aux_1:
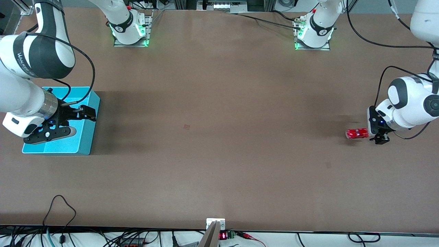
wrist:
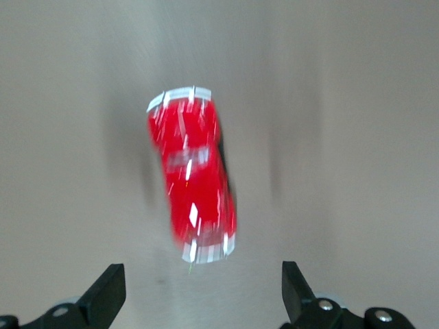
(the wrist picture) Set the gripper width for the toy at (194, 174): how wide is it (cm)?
4.7 cm.
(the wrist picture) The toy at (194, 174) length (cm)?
13.3 cm.
